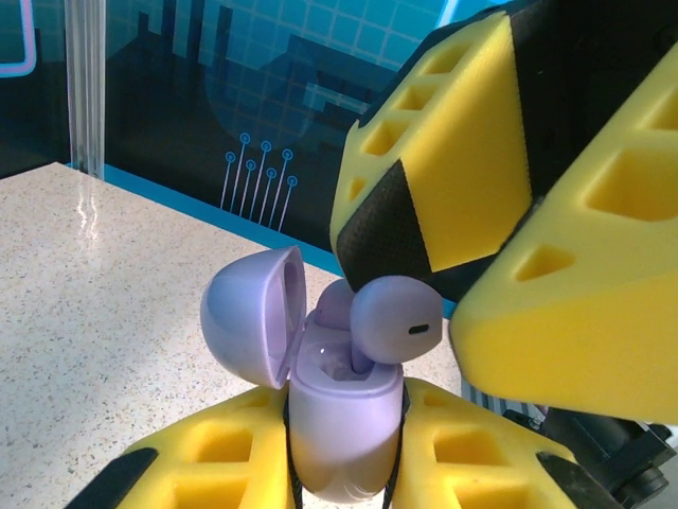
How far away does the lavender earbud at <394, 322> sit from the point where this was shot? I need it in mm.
68
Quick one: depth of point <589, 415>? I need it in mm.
337
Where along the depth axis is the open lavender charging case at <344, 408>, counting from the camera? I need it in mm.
63
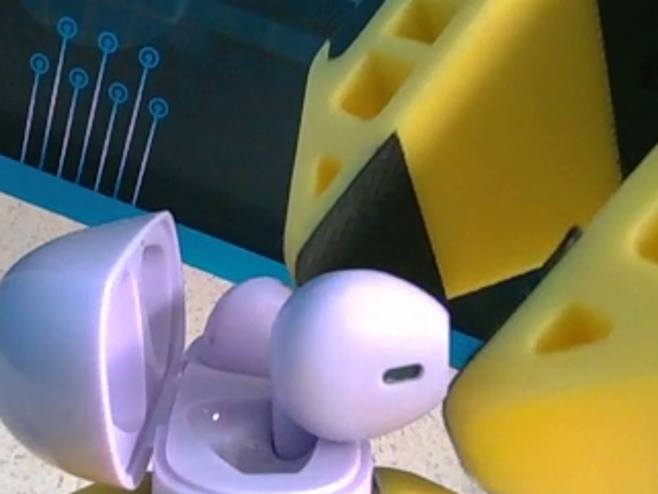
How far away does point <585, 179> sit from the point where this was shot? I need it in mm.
124
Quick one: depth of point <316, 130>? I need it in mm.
109
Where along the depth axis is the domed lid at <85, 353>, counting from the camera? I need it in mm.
71
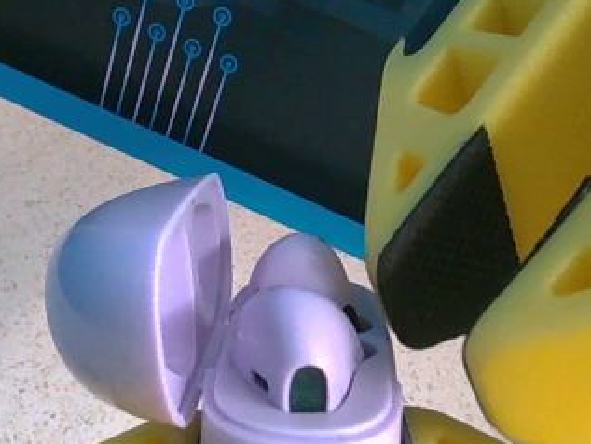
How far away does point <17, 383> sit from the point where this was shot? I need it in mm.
422
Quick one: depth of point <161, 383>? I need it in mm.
68
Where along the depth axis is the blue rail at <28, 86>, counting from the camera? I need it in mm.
707
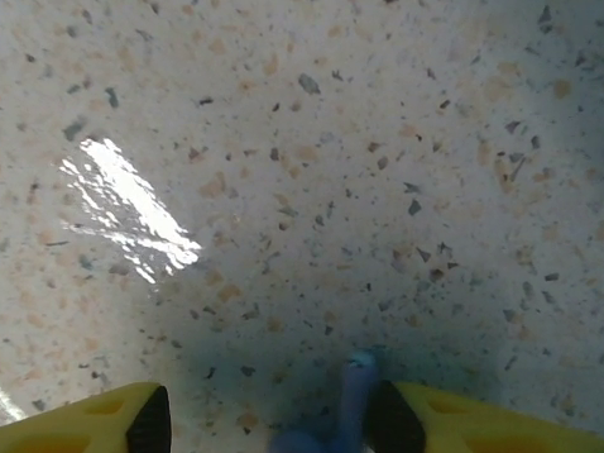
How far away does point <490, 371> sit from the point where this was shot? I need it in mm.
94
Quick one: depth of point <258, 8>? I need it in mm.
89
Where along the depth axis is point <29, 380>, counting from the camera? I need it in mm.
104
